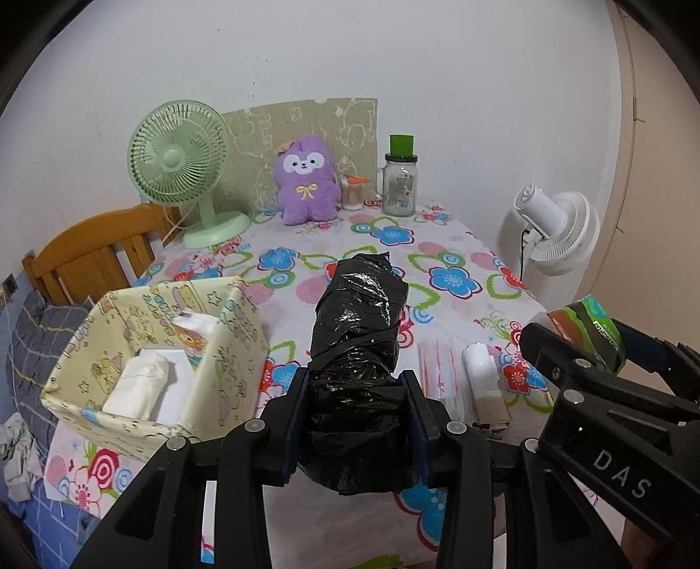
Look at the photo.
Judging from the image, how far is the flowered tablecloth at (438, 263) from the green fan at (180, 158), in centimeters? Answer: Around 48.8 centimeters.
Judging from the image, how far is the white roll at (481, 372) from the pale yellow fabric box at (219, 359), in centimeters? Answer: Around 22.6 centimeters.
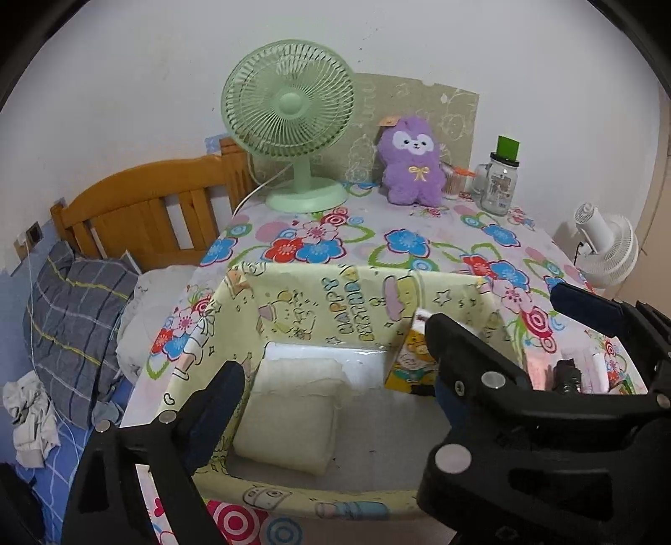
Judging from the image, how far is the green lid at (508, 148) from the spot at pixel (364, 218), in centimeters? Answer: Around 36.8 centimeters.
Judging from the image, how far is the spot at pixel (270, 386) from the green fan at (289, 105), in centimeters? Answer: Around 36.1 centimeters.
